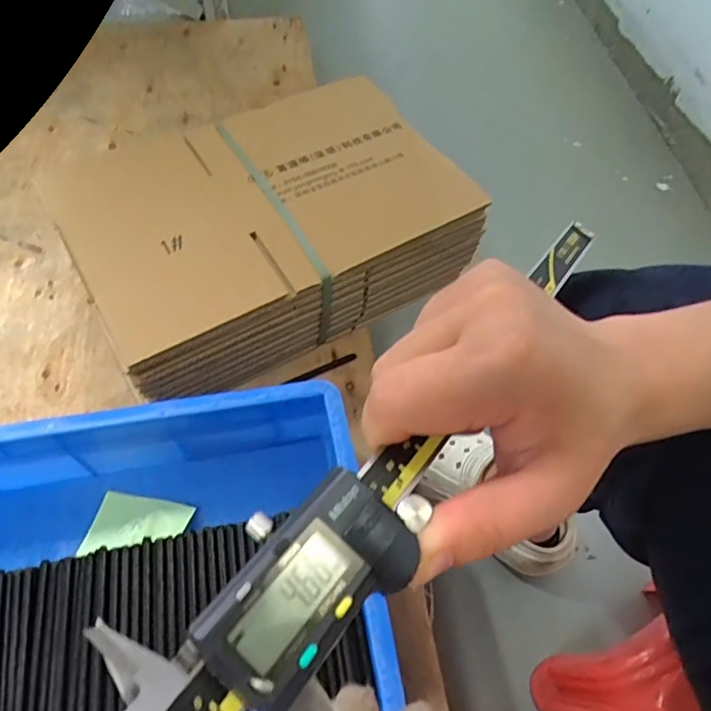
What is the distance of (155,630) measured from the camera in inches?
16.20

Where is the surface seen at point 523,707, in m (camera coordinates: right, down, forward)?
(0.185, 0.388, 0.596)

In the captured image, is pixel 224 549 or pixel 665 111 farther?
pixel 665 111

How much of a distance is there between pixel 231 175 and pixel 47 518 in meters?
0.41

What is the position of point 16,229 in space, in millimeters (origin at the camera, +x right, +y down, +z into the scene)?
(-459, -171, 733)

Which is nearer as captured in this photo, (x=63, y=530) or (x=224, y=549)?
(x=224, y=549)

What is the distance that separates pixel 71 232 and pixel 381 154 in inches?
13.97

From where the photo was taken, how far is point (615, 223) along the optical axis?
1206 millimetres

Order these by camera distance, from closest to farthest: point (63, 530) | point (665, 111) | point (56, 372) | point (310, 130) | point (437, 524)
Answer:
point (437, 524) < point (63, 530) < point (56, 372) < point (310, 130) < point (665, 111)

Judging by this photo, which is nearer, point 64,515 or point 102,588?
point 102,588

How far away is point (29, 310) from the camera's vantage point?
0.67 metres

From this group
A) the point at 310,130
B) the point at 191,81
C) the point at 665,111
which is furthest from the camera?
the point at 665,111

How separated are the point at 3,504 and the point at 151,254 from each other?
292mm

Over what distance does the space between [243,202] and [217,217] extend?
0.04 meters

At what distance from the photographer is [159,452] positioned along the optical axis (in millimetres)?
521

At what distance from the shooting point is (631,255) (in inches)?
47.87

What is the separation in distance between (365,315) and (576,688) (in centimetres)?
44.6

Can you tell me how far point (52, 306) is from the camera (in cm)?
67.7

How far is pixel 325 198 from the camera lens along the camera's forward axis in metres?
0.61

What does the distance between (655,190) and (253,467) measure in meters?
0.98

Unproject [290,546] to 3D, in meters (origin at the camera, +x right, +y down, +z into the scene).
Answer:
(-0.016, 0.048, 0.136)

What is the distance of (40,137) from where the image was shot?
0.84m

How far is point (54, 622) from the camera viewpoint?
435mm
